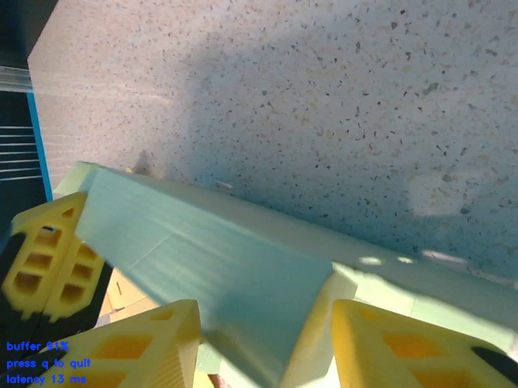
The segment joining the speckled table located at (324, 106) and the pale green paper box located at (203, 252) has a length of 12.1cm.
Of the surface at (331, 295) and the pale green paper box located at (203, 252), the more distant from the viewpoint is the pale green paper box located at (203, 252).
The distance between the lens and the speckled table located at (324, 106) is 19.3cm.
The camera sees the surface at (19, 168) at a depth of 68.3cm.
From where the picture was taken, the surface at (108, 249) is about 14.9cm away.
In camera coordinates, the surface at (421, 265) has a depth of 16.1cm.
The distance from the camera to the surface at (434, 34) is 14.8cm.
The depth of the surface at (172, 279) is 12.4cm.
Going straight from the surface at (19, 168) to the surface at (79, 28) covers 40.9cm.
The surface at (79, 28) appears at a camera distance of 43.2cm.
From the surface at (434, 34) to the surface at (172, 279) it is 16.2cm.
